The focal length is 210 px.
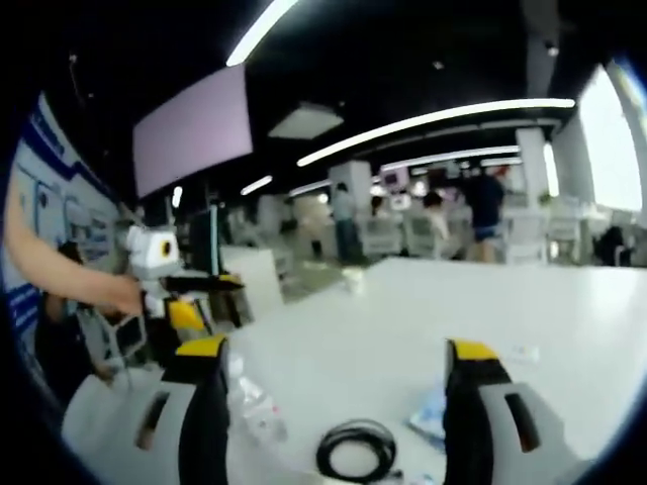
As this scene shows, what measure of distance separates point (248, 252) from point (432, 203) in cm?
214.5

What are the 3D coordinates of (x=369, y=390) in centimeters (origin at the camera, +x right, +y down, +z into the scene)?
(6.5, 26.0, 32.1)

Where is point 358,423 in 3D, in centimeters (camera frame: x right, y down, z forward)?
(3.9, 27.7, 24.8)

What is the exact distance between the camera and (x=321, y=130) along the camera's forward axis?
3.35 m

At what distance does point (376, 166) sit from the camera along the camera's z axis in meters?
4.76

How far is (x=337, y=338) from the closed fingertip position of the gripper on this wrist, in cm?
42.0

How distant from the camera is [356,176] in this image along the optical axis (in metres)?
4.55

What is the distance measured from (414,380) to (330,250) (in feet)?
13.78

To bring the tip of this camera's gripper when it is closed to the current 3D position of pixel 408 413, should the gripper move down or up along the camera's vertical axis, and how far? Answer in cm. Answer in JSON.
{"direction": "down", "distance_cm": 21.0}

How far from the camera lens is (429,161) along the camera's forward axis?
4333 mm

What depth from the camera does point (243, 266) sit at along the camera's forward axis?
6.194ft

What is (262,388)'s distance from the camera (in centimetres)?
34.7

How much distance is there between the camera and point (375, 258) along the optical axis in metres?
3.06

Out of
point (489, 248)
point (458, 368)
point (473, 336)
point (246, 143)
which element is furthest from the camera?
point (489, 248)

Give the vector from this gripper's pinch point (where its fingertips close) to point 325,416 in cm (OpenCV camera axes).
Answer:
(-2.5, 22.6, 14.5)

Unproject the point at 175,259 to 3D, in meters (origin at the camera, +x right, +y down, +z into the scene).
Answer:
(-0.245, 0.020, 0.267)

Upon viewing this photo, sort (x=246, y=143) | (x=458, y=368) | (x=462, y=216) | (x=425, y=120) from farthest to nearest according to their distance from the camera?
(x=425, y=120), (x=462, y=216), (x=246, y=143), (x=458, y=368)

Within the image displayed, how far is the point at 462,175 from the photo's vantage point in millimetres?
2669

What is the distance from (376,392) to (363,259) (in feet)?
10.58

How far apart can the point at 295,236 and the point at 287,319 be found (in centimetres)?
441.7

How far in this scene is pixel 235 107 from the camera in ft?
1.64

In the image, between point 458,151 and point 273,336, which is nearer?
point 273,336

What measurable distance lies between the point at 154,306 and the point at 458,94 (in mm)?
4054

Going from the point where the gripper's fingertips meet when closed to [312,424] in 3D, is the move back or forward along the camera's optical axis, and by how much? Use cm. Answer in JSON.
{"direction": "forward", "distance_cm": 12.8}

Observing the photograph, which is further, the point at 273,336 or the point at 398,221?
the point at 398,221

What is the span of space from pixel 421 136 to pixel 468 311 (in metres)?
4.77

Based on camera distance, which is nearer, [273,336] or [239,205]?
[273,336]
